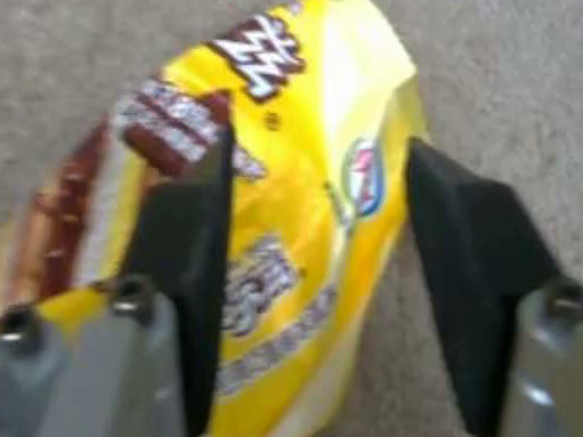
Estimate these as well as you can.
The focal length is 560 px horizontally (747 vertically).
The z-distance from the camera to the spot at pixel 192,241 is 3.8 in.
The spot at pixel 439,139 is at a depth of 7.5 in.
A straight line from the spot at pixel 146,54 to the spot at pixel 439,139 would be 3.9 in long.
